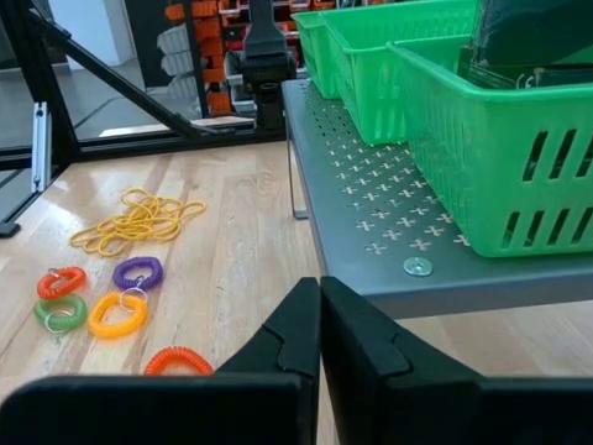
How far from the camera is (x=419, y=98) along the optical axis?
0.515 feet

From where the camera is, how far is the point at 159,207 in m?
0.512

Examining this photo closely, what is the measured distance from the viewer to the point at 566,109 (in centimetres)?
9.9

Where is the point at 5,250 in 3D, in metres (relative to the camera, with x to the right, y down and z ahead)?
(-0.343, 0.033, 0.450)

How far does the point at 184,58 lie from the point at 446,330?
2.817 metres

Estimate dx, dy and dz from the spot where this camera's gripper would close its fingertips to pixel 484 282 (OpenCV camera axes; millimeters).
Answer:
(53, 0, 16)

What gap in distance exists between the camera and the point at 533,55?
12.0 cm

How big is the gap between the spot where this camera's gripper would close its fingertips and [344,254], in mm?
36

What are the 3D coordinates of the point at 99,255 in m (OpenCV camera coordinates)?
(-0.217, 0.036, 0.428)

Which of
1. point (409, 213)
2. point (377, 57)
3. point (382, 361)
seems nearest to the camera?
point (382, 361)

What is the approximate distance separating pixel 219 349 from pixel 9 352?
0.176 meters

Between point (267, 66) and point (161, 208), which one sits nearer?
point (161, 208)

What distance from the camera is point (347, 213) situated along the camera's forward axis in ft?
0.548

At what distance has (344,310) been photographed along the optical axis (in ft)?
0.271

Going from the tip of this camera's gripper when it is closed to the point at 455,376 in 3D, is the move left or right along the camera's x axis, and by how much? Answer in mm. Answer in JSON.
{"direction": "right", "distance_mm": 18}

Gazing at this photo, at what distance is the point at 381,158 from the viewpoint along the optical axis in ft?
0.697

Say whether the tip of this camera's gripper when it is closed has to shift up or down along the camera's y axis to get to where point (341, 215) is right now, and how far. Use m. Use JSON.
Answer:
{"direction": "up", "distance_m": 0.021}

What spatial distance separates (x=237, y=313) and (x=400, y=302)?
0.237 meters

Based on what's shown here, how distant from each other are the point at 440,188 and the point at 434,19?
0.877 ft

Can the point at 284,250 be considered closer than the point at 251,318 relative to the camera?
No

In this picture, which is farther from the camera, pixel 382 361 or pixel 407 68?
pixel 407 68

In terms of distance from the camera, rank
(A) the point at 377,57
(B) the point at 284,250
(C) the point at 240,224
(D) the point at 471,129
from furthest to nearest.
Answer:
(C) the point at 240,224, (B) the point at 284,250, (A) the point at 377,57, (D) the point at 471,129

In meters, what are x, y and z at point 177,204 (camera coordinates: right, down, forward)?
(-0.157, -0.024, 0.519)

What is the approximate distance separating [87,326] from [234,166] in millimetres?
345

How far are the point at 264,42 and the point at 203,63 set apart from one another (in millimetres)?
2283

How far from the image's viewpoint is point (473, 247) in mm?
135

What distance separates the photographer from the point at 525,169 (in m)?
0.110
